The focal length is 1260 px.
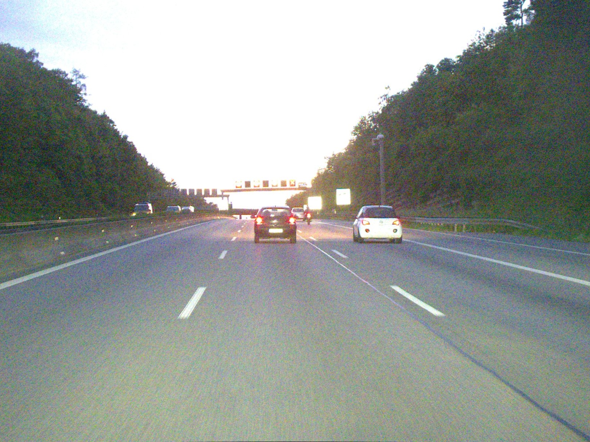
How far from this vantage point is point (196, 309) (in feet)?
58.0

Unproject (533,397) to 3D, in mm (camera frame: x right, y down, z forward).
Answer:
(1869, 1379, 9944)

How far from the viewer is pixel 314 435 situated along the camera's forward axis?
8.18 meters

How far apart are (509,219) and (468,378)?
190 ft

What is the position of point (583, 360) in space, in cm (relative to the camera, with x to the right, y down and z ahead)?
(283, 137, 1244)

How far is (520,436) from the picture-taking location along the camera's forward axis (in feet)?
27.6

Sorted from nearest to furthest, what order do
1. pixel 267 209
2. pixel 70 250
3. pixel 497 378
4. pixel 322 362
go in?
pixel 497 378
pixel 322 362
pixel 70 250
pixel 267 209

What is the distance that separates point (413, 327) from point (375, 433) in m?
7.27

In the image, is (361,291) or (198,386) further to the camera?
(361,291)

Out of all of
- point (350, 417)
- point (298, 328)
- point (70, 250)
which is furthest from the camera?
point (70, 250)

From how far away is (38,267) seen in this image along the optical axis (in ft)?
94.3

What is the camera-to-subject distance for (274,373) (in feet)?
36.8

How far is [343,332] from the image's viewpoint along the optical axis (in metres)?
14.7

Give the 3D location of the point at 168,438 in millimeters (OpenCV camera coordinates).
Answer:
(-806, 1380, 8055)

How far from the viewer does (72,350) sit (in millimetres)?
12948

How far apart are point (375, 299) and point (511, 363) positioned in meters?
7.91

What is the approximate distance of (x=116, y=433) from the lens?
27.1 ft

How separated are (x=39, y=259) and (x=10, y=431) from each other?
21.3m

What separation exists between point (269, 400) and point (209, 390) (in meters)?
0.76

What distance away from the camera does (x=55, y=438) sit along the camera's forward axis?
8.16m

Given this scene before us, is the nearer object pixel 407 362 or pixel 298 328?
pixel 407 362

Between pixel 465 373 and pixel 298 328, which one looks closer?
pixel 465 373

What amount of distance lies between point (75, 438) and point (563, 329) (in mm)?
8591
